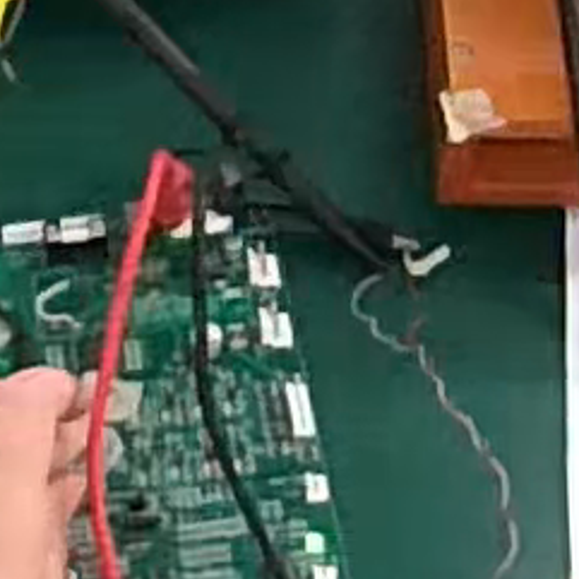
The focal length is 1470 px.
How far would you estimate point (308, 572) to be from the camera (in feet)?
1.482

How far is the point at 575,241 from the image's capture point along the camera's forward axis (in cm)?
53.5

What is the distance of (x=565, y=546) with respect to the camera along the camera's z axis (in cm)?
47.1

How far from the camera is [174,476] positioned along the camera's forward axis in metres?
0.474

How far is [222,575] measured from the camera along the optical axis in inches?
17.85

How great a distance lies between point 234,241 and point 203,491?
97mm

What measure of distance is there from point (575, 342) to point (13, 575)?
22.9 cm

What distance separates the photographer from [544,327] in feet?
1.721

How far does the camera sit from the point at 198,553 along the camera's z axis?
0.457 metres

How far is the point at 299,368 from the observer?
1.633 feet

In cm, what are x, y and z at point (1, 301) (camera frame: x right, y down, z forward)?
(-10.1, 0.4, 50.9)

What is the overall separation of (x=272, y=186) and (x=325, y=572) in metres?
0.142

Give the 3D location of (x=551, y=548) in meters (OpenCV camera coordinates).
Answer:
(0.083, 0.082, 0.471)

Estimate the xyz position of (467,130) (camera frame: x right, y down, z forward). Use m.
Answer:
(0.061, -0.054, 0.511)

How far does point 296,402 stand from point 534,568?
0.304 ft

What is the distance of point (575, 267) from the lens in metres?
0.532
